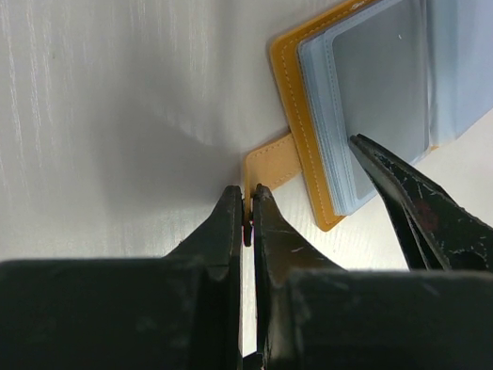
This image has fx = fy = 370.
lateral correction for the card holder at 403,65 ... right
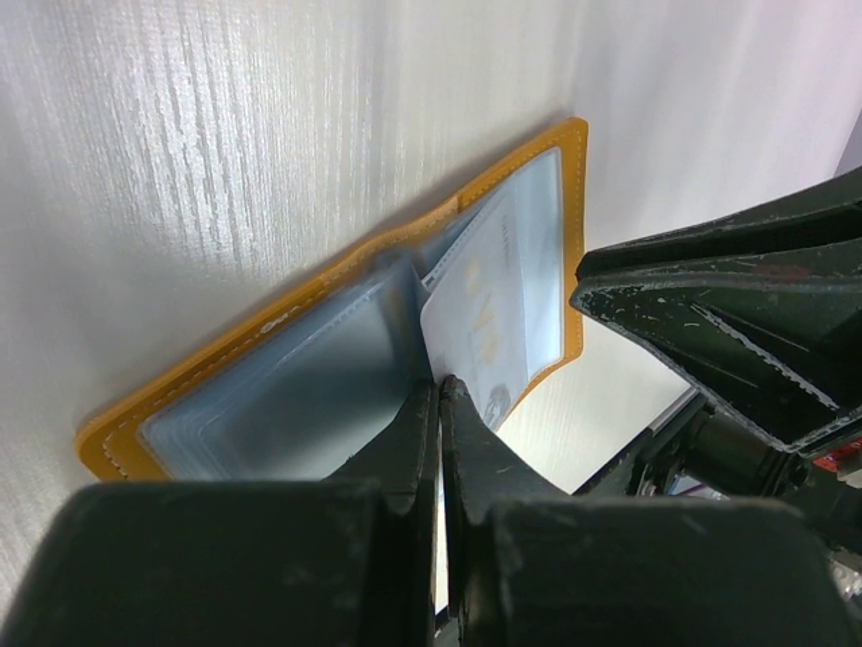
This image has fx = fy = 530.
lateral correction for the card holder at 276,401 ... left
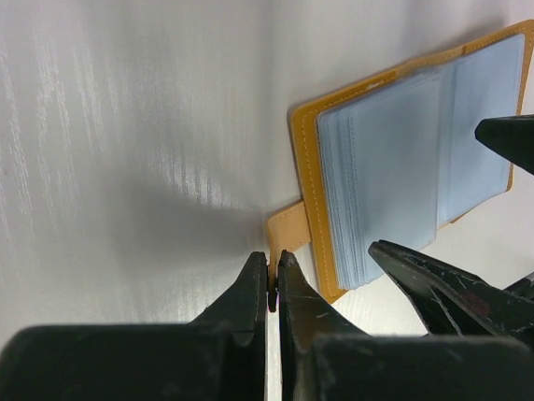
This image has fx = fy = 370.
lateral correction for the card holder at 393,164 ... right
